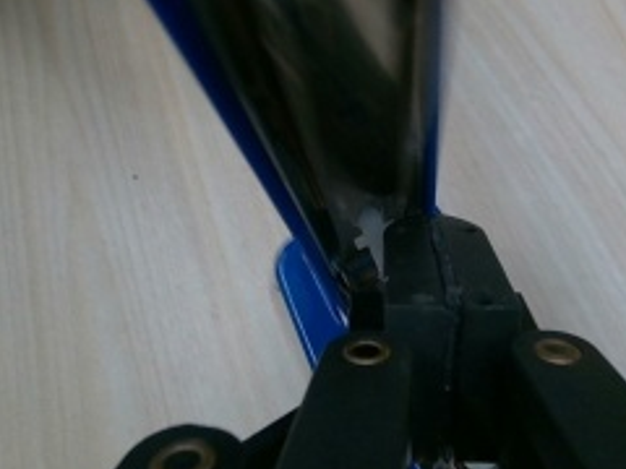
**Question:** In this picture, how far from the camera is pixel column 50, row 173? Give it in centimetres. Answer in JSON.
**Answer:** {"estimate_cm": 19.1}

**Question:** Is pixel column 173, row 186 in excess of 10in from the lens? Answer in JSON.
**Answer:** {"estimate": false}

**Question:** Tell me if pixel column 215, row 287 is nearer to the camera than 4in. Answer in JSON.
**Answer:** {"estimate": false}

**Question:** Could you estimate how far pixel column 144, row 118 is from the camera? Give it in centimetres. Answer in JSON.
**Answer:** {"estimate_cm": 19.2}

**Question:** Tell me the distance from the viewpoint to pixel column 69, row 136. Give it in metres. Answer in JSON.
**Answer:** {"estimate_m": 0.194}

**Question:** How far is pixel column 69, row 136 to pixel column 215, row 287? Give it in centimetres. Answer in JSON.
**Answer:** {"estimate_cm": 7.5}

